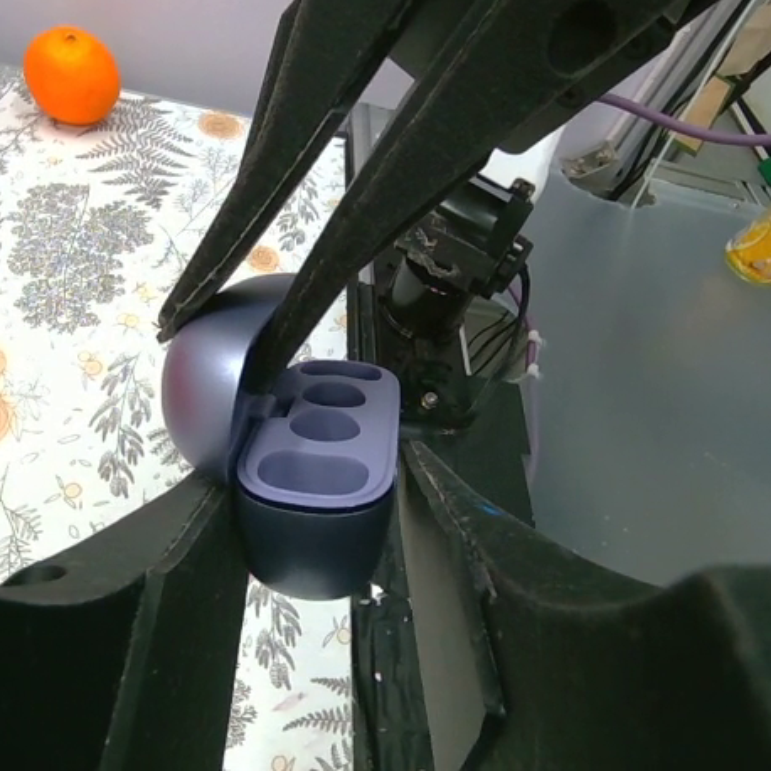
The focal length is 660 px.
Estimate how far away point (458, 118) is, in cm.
9.6
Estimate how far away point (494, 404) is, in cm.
50.2
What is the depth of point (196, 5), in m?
0.605
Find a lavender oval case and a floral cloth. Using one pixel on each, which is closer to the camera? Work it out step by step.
Lavender oval case: pixel (315, 472), depth ~ 11.4 cm
Floral cloth: pixel (0, 249), depth ~ 47.6 cm
Compare the depths: 11.4 < 47.6
Answer: lavender oval case
